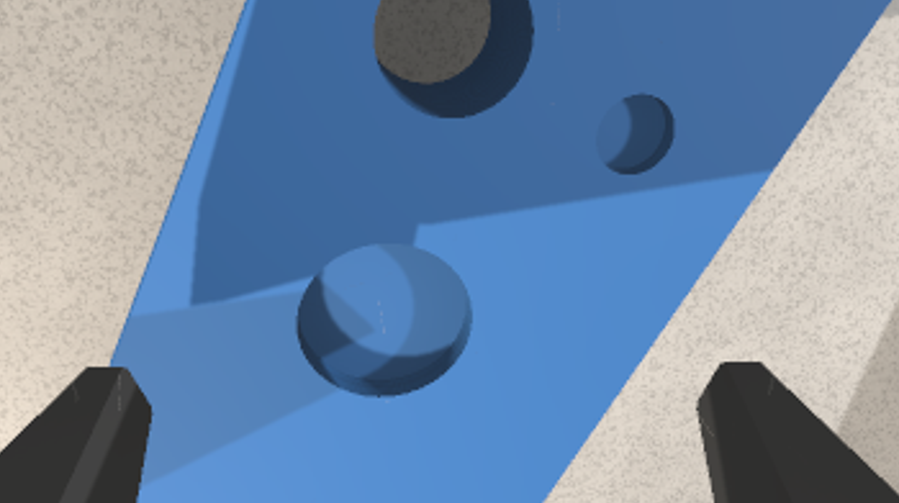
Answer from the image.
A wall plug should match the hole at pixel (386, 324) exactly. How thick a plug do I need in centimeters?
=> 3.6
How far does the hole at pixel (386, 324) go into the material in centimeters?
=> 0.7
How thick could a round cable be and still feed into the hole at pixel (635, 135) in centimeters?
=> 1.6
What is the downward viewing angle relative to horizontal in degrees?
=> 64
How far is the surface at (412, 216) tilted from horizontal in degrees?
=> 0
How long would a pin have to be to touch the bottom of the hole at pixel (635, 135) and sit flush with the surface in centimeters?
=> 0.4
